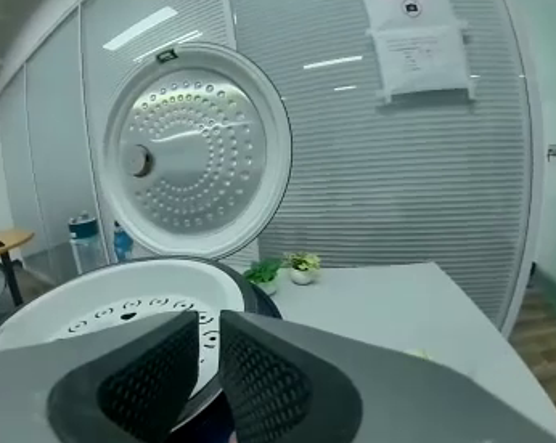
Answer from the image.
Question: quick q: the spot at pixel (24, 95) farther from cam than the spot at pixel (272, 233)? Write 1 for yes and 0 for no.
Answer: 1

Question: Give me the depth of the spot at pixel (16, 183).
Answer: 1.657 m.

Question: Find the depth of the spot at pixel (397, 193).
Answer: Approximately 0.871 m.

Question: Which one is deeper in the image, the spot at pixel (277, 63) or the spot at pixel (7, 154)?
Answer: I think the spot at pixel (7, 154).

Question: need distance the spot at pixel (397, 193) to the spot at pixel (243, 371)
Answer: Somewhere around 0.908 m.

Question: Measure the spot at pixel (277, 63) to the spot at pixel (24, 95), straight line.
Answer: Best guess: 2.445 m.

